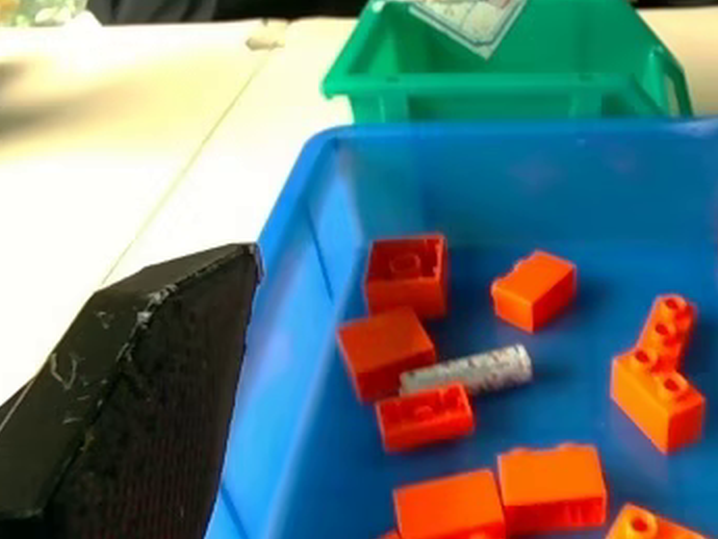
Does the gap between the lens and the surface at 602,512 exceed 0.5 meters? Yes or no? No
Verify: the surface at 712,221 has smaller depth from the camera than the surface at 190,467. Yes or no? No
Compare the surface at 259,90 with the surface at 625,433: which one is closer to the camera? The surface at 625,433 sits closer.
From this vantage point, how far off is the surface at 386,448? Roughly 0.268 meters.
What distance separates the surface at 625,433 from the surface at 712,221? About 0.125 meters.
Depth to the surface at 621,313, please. Roughly 0.314 meters.
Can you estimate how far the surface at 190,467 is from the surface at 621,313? Roughly 0.261 meters.
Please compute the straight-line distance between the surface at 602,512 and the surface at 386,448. approx 0.070 meters
